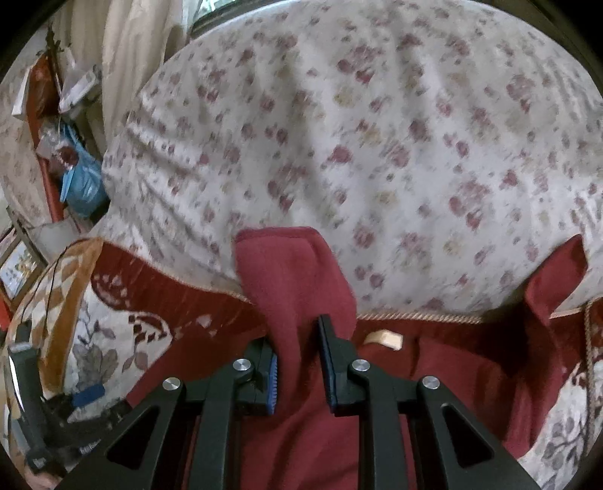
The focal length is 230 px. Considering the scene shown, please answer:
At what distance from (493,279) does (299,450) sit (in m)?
0.31

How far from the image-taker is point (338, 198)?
0.953ft

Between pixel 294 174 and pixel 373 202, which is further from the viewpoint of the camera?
pixel 294 174

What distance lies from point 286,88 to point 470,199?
29.8 cm

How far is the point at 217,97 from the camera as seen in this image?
0.31 metres

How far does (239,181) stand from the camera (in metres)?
0.36

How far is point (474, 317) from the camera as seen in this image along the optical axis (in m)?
0.25

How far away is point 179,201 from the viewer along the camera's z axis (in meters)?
0.40

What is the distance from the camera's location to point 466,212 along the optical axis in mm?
236

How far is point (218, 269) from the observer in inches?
15.44

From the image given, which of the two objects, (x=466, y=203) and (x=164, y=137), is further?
(x=164, y=137)

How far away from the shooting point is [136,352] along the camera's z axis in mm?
318

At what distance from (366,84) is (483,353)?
395 millimetres

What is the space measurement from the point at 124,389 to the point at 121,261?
0.28m

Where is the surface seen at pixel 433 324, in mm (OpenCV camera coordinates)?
(189, 90, 272)

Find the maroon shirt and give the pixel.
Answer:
[294,279]

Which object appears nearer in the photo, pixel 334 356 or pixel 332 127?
pixel 334 356

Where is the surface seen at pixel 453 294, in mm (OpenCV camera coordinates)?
(210, 47, 259)
